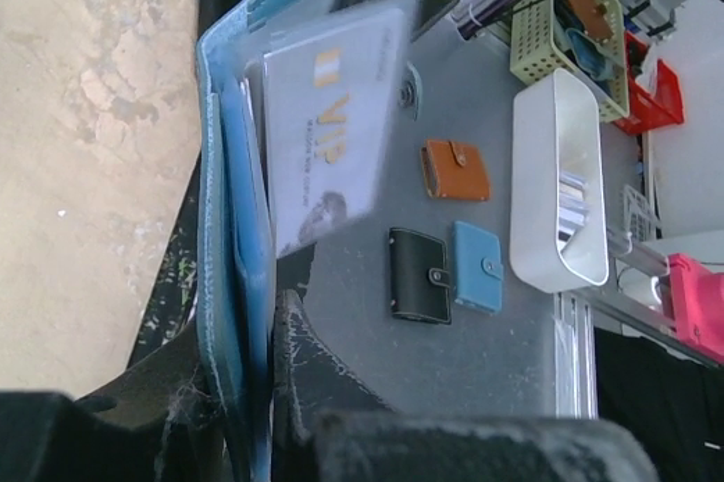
Of the white bin at (555, 111) and the card holder at (453, 167), the larger object in real life is the white bin.
Going from the card holder at (453, 167) to the white bin at (555, 111) in camera left/right, up/down and forward/back terms: 17 cm right, 9 cm up and 6 cm forward.
